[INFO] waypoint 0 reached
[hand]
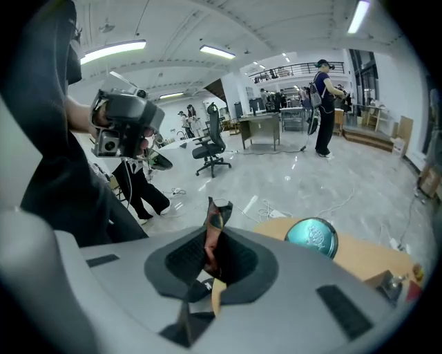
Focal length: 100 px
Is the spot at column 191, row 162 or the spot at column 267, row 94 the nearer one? The spot at column 191, row 162
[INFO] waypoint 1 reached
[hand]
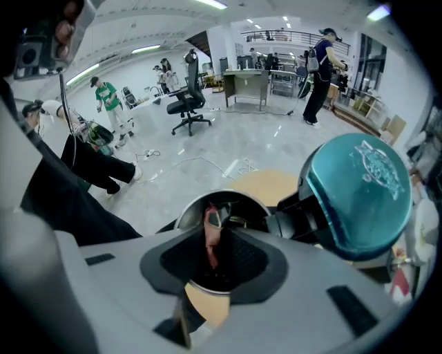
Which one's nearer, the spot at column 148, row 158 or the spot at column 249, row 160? The spot at column 249, row 160
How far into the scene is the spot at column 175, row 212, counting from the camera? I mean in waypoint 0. 1.32 metres
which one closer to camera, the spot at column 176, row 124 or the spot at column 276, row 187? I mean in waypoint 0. The spot at column 276, row 187
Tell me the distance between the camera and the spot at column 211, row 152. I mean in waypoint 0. 1.70 metres
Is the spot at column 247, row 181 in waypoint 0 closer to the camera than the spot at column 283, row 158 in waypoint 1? No
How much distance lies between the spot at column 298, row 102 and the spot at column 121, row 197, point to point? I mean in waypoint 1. 4.33 metres
